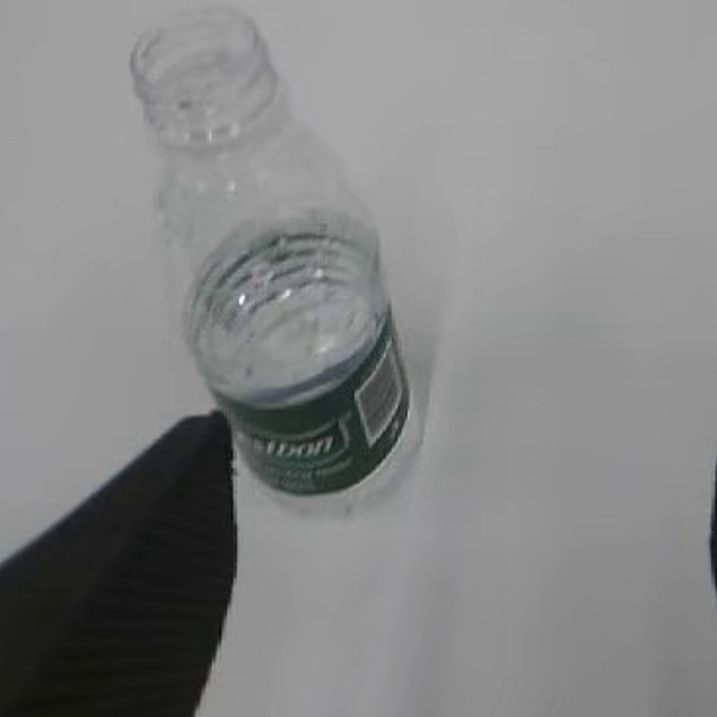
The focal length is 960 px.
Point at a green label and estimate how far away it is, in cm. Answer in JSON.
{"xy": [308, 447], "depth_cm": 28.1}
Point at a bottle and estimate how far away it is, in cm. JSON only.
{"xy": [269, 236], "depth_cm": 24.3}
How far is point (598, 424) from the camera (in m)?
0.34
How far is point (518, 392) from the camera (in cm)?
35.4
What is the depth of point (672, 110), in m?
0.44
